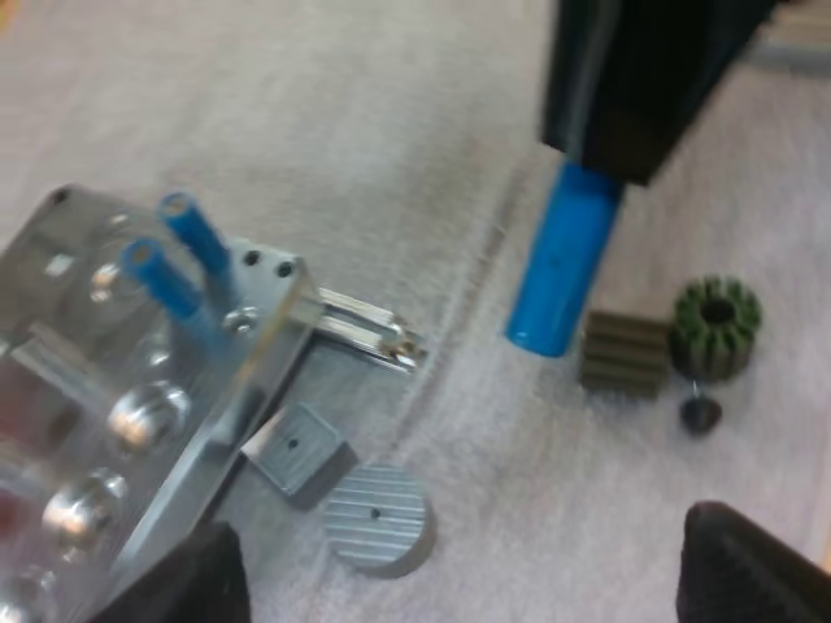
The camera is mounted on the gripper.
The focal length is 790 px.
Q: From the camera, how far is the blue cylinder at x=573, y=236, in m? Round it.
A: 0.19 m
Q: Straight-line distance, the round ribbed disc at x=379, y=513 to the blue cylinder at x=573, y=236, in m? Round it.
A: 0.22 m
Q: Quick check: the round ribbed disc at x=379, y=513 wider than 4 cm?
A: yes
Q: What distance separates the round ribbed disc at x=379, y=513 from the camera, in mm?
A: 377 mm
